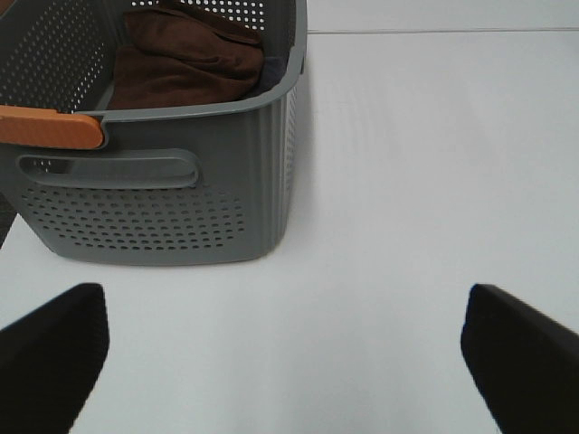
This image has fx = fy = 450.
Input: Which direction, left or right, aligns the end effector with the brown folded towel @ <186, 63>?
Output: Left
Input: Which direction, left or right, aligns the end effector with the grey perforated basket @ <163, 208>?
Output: Left
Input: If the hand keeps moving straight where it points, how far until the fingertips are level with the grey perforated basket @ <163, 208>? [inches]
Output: About 7.6 inches
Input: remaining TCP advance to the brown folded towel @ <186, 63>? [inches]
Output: About 16.3 inches
